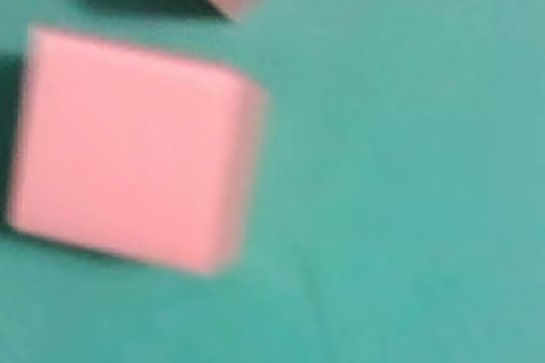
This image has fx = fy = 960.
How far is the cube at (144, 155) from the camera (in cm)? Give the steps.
Physical span ≈ 3.7 cm
Edge pixels: (19, 130), (249, 176)
Span in pixels = sqrt((249 - 19)^2 + (176 - 130)^2) = 235 px
Distance from the camera = focal length * physical span / span in pixels = 960 * 3.7 / 235 = 15.1 cm
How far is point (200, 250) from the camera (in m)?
0.142
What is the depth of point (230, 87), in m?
0.140
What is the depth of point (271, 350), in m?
0.172
